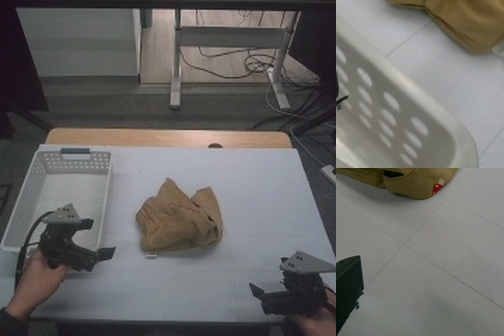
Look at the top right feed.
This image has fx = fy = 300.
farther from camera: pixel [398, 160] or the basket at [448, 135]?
pixel [398, 160]

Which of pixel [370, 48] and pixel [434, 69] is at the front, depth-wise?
pixel [370, 48]

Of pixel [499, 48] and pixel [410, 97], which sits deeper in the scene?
pixel [499, 48]

